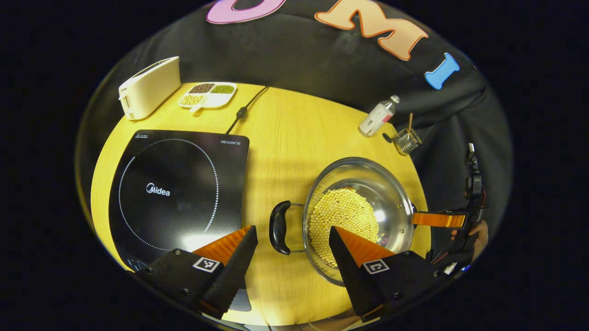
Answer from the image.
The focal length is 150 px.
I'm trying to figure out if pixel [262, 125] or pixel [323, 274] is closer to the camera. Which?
pixel [323, 274]

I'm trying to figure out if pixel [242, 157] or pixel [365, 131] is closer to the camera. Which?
pixel [242, 157]

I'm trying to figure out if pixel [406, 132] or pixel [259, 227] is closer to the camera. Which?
pixel [259, 227]

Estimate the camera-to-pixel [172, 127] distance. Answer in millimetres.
about 247 millimeters

